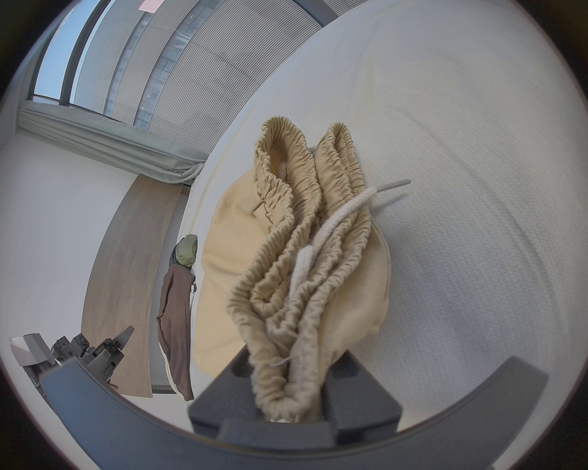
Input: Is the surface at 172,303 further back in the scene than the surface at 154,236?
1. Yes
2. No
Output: 2
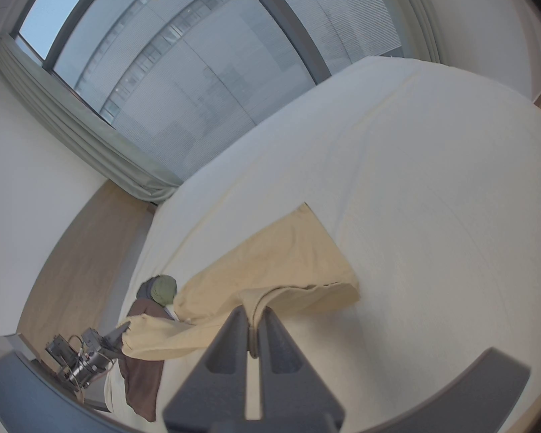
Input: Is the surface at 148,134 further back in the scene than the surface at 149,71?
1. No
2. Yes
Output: 2
